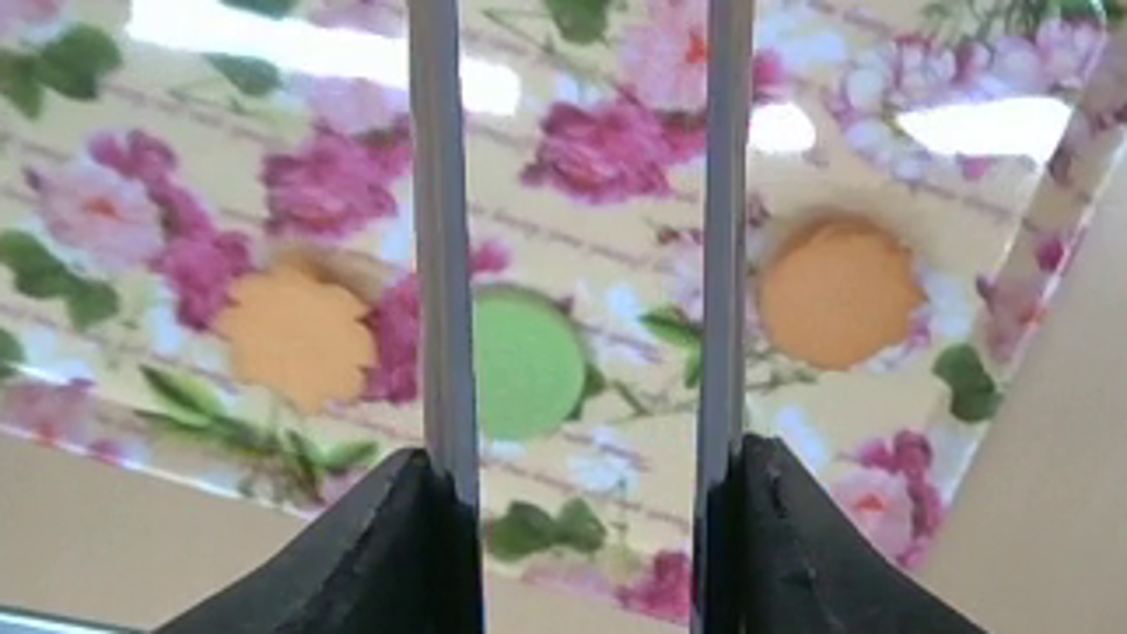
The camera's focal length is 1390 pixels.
- Viewed from the camera, which direction does the orange cookie at pixel 838,288 move if it trades places with the round green cookie at pixel 530,341: left or right?
- Left.
- To tow the orange cookie at pixel 838,288 closer to the centre of the photo, which side of it should the rope be tied to, right or left?
- Left.
